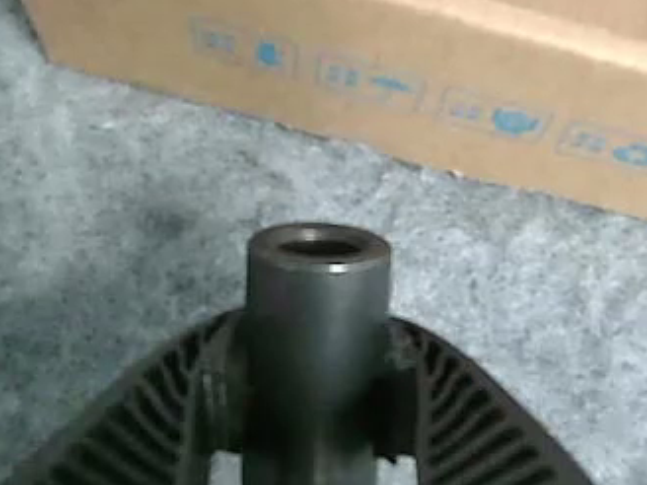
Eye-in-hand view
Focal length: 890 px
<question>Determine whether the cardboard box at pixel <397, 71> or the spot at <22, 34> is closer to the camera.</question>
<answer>The cardboard box at pixel <397, 71>.</answer>
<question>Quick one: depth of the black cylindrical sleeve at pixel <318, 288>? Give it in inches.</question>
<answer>About 4.4 in.</answer>
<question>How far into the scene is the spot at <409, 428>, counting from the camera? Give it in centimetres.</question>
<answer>About 11.3 cm.</answer>
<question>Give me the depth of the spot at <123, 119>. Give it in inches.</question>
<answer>About 6.9 in.</answer>
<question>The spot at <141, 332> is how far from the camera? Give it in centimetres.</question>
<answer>About 16.1 cm.</answer>
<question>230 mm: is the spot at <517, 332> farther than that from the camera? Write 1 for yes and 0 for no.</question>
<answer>0</answer>
